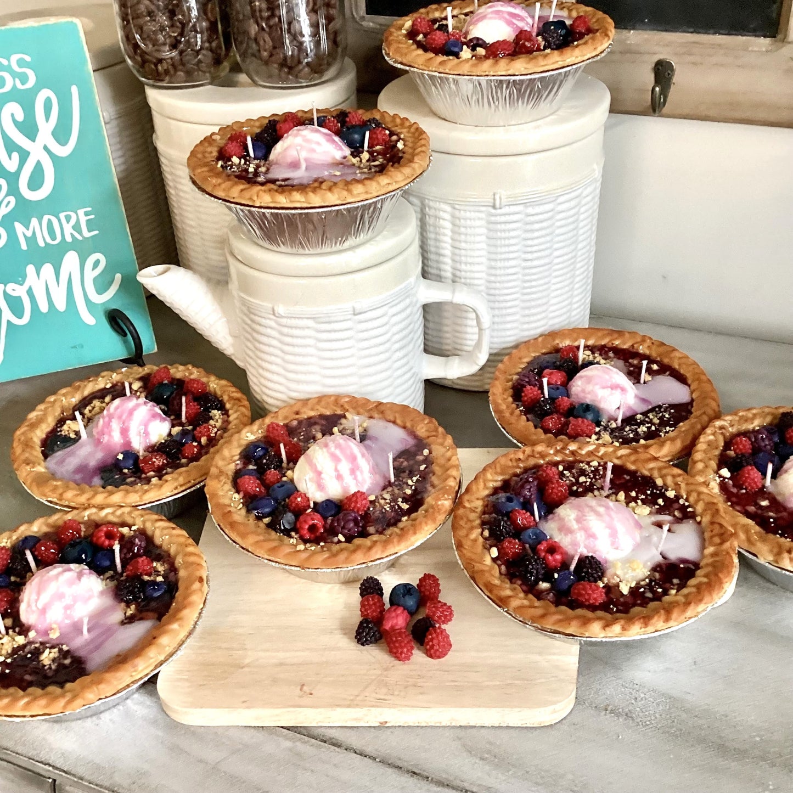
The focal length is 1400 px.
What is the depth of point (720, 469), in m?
0.882
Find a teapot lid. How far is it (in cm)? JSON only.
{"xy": [333, 258], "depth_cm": 88.5}
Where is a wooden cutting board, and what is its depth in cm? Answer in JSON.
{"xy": [344, 680], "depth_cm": 81.2}
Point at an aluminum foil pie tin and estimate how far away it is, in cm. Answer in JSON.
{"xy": [315, 223], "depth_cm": 86.5}
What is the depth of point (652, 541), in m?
0.830
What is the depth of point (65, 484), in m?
0.898
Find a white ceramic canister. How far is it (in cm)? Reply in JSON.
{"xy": [508, 220], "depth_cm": 95.2}
